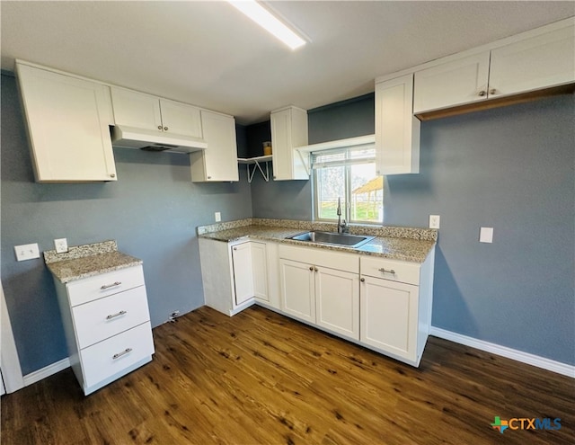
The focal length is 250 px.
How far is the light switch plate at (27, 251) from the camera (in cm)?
186.0
